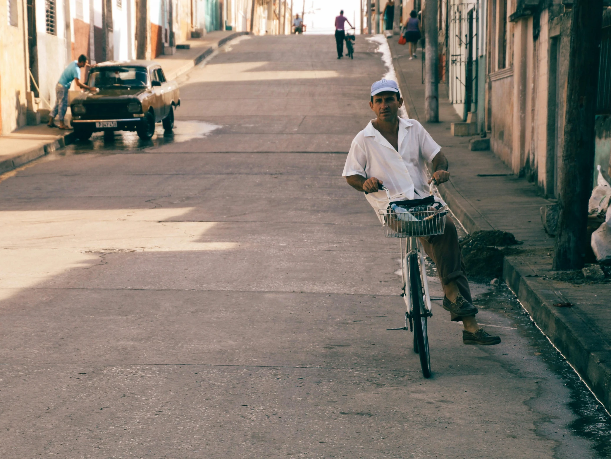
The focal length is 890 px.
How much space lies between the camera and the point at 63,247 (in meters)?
9.64

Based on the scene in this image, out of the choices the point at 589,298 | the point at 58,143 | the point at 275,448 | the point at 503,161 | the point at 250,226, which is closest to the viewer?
the point at 275,448

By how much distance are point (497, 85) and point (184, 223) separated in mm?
9095

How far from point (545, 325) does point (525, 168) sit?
886 cm

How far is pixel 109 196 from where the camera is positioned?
546 inches

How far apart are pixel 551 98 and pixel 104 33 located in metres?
23.7

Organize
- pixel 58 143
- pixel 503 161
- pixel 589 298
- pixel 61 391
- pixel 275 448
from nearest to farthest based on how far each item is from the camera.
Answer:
pixel 275 448
pixel 61 391
pixel 589 298
pixel 503 161
pixel 58 143

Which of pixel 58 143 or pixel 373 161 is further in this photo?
pixel 58 143

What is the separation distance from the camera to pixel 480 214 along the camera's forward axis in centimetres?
1145

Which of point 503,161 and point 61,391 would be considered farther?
point 503,161

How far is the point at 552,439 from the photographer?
4.27 metres

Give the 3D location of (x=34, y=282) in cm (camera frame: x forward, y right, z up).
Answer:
(788, -239, -47)

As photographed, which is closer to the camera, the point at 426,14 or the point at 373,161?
the point at 373,161

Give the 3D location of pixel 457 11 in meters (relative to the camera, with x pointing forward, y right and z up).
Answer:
(26.68, 4.57, 6.53)

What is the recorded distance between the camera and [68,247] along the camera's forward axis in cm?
968

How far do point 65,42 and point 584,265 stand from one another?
75.8ft

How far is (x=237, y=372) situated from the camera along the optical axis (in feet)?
17.4

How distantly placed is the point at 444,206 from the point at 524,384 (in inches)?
45.2

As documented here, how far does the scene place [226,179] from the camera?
1548 cm

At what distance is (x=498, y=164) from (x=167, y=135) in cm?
908

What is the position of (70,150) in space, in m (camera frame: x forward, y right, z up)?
(20.60, -5.44, 1.83)

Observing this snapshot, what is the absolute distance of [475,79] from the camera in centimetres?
2218

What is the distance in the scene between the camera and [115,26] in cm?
3497
